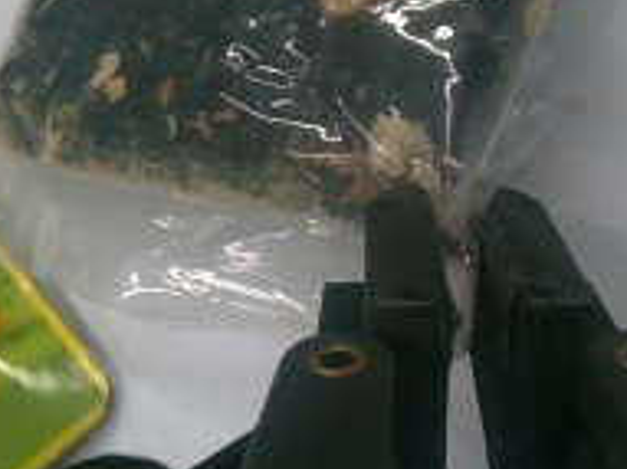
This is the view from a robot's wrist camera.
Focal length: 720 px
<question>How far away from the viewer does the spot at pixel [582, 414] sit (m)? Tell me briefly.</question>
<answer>0.069 m from the camera.</answer>
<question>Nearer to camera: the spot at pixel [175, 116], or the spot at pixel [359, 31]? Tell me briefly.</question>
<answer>The spot at pixel [359, 31], I think.</answer>
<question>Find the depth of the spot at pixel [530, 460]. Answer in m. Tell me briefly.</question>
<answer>Estimated at 0.074 m.</answer>
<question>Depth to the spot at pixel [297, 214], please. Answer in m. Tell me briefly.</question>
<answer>That's 0.106 m.</answer>
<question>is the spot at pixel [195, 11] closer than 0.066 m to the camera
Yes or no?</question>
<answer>No</answer>
